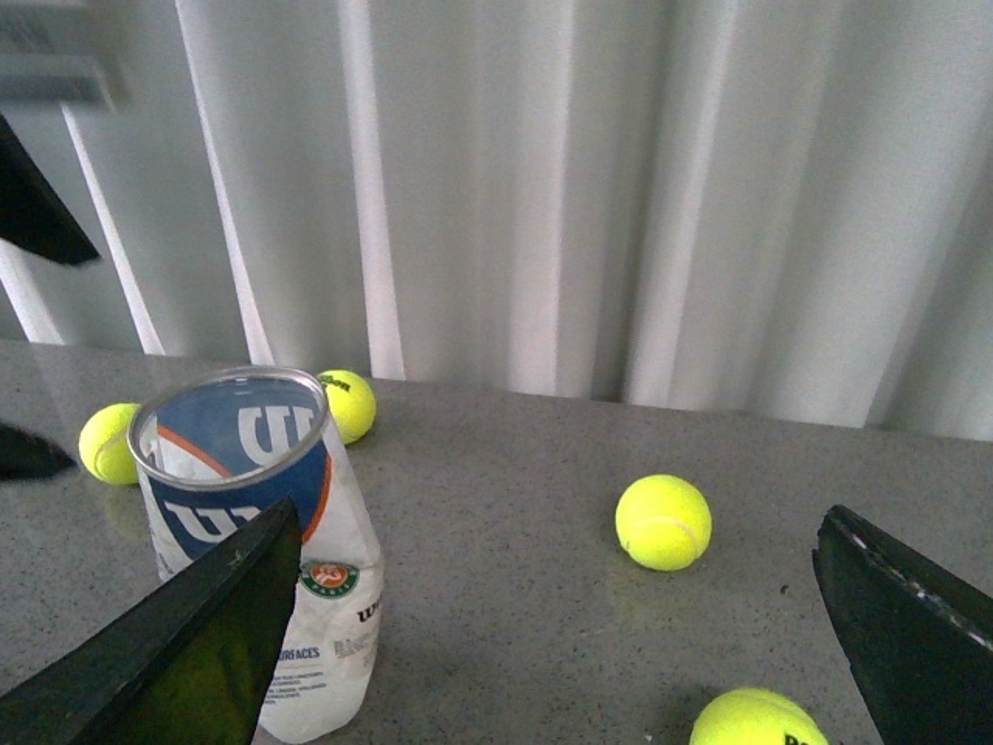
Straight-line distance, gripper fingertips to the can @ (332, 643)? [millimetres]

206 millimetres

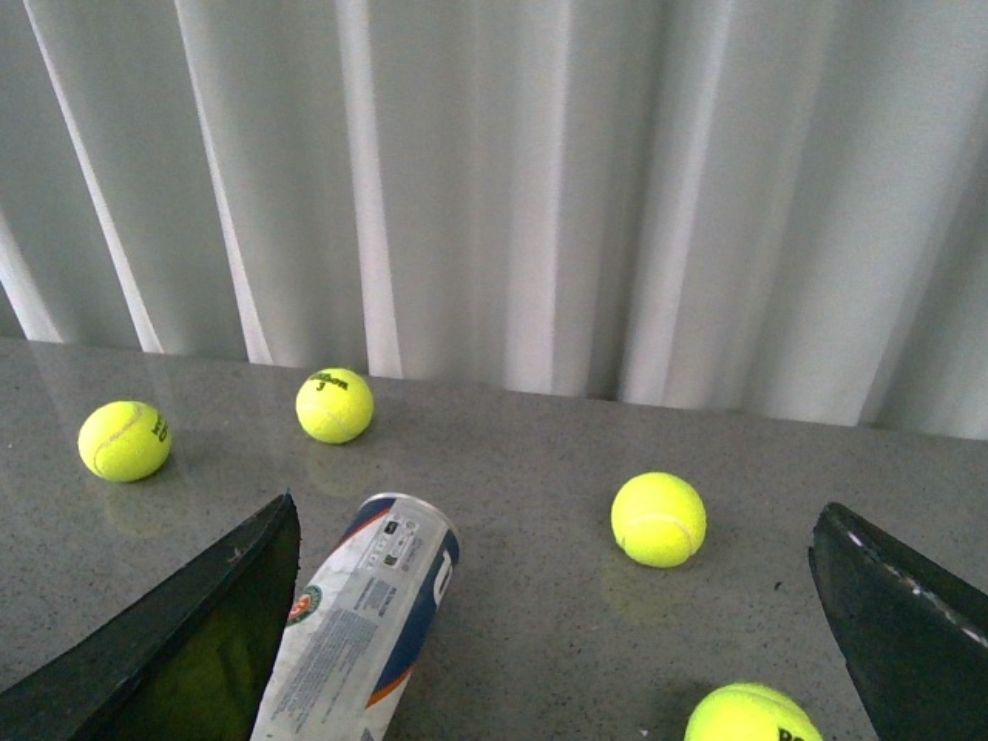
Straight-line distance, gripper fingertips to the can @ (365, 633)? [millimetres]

246 millimetres

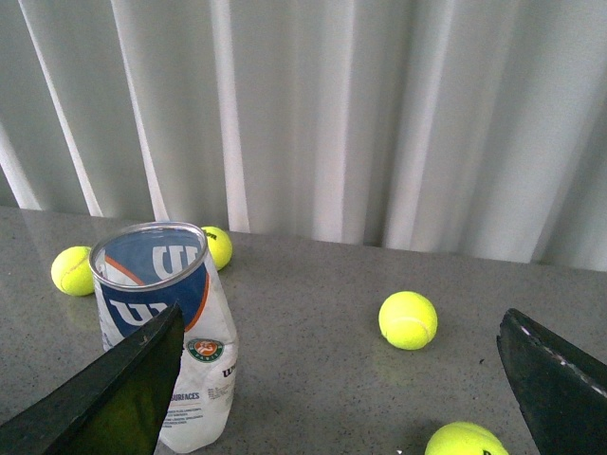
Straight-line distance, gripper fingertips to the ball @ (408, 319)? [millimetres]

350 millimetres

